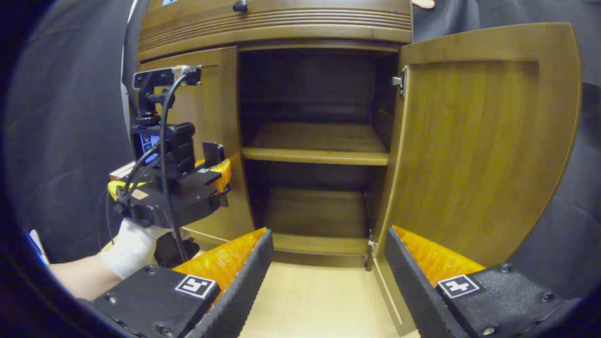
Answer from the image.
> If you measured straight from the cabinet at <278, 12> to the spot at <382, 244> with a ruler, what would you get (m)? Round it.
0.55
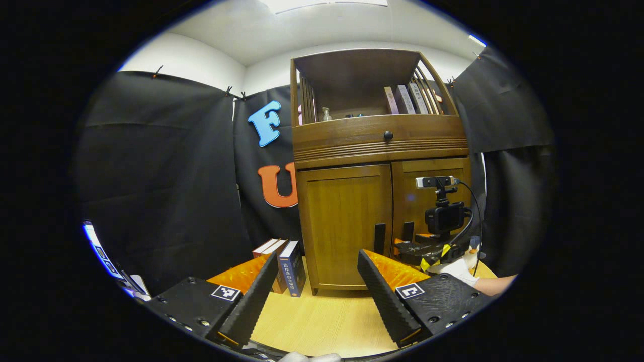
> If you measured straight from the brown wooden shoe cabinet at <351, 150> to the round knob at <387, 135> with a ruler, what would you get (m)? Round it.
0.11
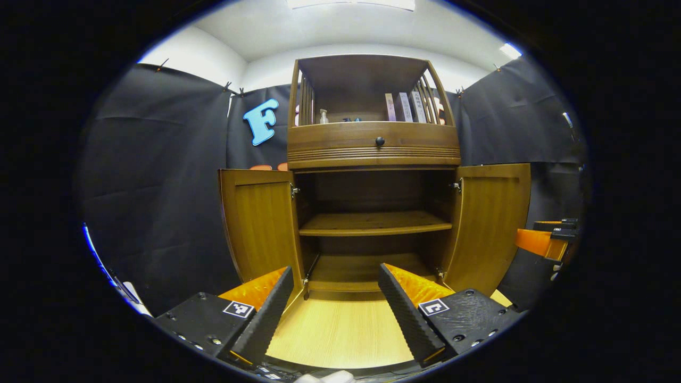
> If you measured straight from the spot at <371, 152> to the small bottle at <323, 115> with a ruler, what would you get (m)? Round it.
0.45
